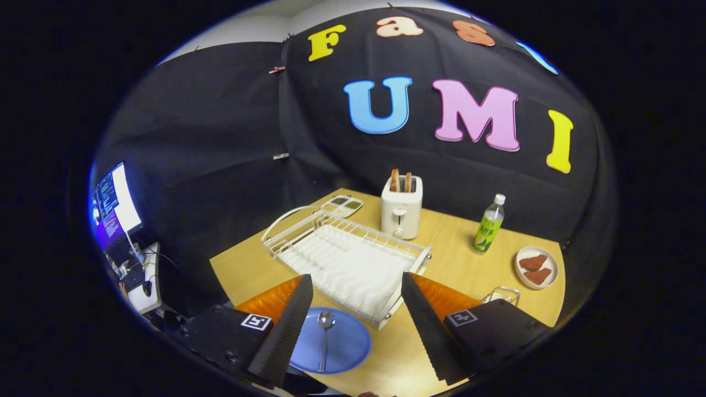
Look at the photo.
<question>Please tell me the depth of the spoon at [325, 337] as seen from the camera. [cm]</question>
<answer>25.3cm.</answer>
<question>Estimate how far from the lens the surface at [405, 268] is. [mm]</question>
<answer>429mm.</answer>
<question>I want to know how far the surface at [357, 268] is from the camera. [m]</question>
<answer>0.444m.</answer>
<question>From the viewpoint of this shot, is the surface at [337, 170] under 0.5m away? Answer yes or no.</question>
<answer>No.</answer>
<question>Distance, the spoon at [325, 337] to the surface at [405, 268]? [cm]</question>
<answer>27.7cm.</answer>
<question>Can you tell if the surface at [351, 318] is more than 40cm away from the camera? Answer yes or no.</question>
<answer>No.</answer>
